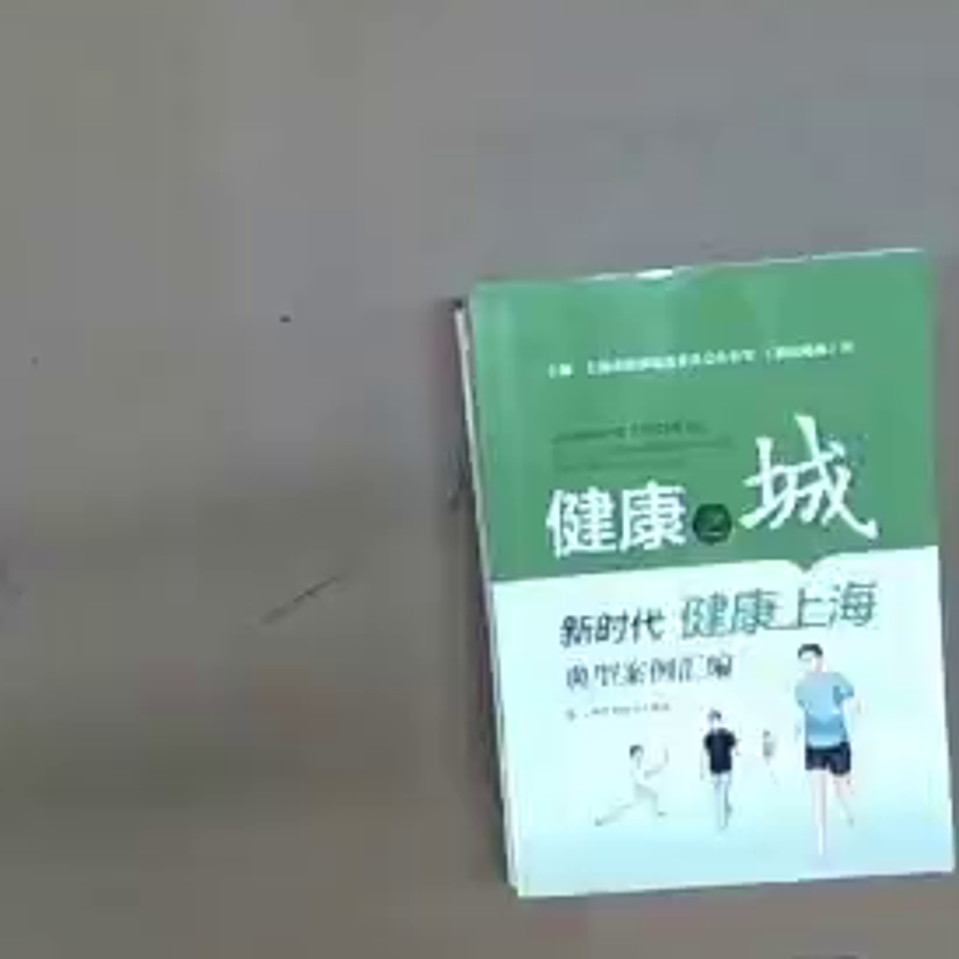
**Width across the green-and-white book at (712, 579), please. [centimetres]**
17.6

